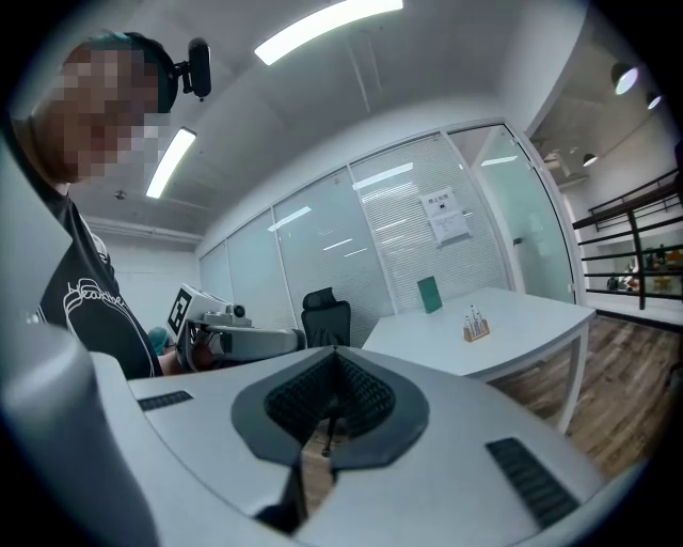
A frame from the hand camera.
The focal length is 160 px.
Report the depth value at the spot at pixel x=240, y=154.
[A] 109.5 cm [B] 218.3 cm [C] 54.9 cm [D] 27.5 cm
B
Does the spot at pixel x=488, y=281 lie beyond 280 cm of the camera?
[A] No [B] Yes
A
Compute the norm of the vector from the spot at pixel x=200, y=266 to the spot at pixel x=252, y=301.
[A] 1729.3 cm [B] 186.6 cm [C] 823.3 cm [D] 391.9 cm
B
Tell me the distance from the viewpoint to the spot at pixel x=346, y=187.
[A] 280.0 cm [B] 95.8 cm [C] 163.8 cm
C
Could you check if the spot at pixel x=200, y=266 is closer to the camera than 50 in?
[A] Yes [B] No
B
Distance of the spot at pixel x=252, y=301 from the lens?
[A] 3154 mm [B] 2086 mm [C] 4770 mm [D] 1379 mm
B
